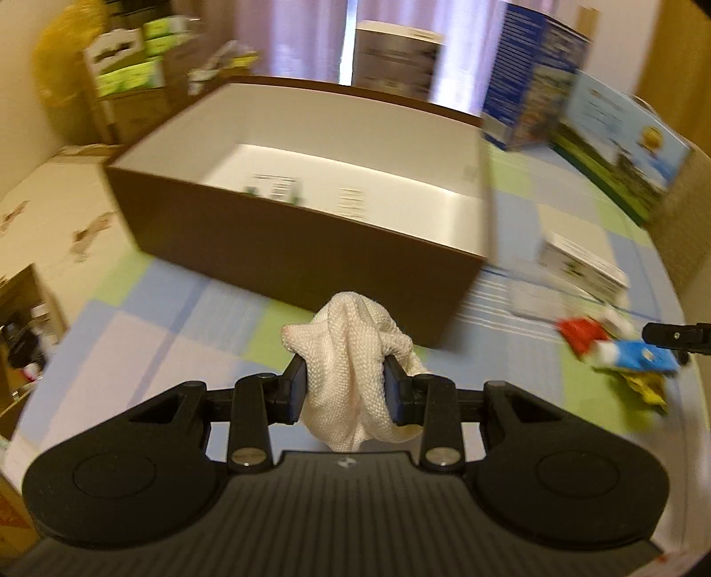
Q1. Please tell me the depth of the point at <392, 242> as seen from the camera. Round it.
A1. 8 inches

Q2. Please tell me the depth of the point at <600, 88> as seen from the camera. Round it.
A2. 16 inches

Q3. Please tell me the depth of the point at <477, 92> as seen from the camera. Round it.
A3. 49 inches

